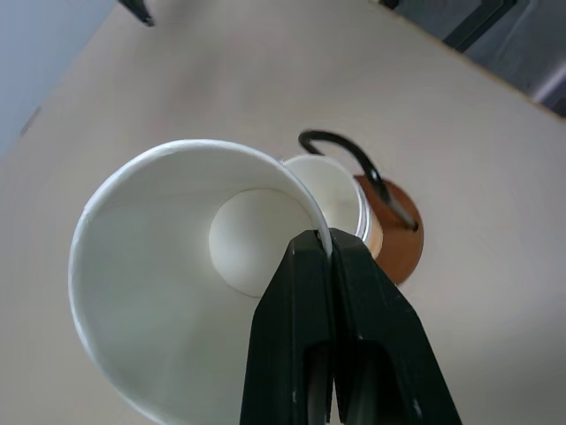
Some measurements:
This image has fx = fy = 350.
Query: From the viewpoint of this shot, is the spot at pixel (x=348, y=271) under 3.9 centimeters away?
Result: Nope.
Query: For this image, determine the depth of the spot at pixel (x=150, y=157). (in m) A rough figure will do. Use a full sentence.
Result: In this image, the depth of the spot at pixel (x=150, y=157) is roughly 0.07 meters.
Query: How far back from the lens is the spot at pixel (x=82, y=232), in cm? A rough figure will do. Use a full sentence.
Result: From where the picture was taken, the spot at pixel (x=82, y=232) is about 8 centimeters away.
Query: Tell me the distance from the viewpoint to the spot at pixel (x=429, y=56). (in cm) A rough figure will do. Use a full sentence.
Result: In camera coordinates, the spot at pixel (x=429, y=56) has a depth of 30 centimeters.
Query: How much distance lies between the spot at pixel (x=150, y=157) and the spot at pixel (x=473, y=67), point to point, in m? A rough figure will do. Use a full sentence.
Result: distance from the spot at pixel (x=150, y=157) to the spot at pixel (x=473, y=67) is roughly 0.30 meters
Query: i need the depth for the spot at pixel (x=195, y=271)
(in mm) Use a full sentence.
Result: From the lens, the spot at pixel (x=195, y=271) is about 140 millimeters away.
